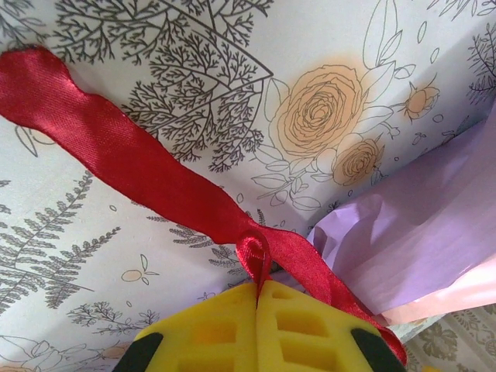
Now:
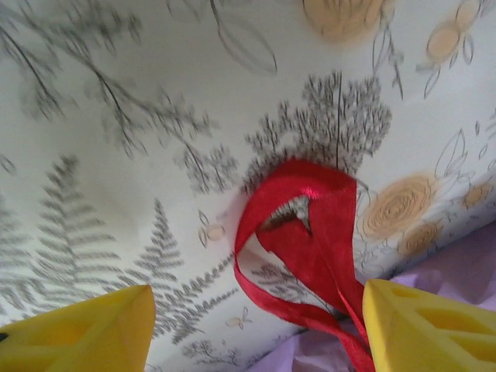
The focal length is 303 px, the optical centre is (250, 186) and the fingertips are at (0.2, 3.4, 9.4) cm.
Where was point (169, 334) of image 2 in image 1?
[37, 294]
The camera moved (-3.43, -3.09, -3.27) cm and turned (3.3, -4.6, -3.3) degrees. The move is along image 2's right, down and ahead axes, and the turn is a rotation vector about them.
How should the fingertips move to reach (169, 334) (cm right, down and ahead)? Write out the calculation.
Match in image 1: (37, 294)
Lens distortion: small
With the camera's turn undone = (37, 294) rotated by (-3.3, 4.6, 3.3) degrees = (62, 296)
Parallax in x = 62 - 169 = -107 px
Pixels from centre = 62 - 250 = -188 px
Depth = (focal length * move right - pixels from centre * move ahead) / parallax = (303 * (-3.43) - (-188) * (-3.27)) / (-107) = (-1039.29 - 614.76) / (-107) = -1654.05 / (-107) = 15.5 cm
Right of the camera = (x - centre x) * depth / focal length = (169 - 250) * 15.5 / 303 = -4.1 cm
Down from the camera = (y - centre y) * depth / focal length = (334 - 186) * 15.5 / 303 = 7.6 cm
From the fingertips = (right, down, depth) - fingertips = (-4.1, 7.6, 15.5) - (0.2, 3.4, 9.4) = (-4.3, 4.2, 6.1) cm
Between the fingers? no
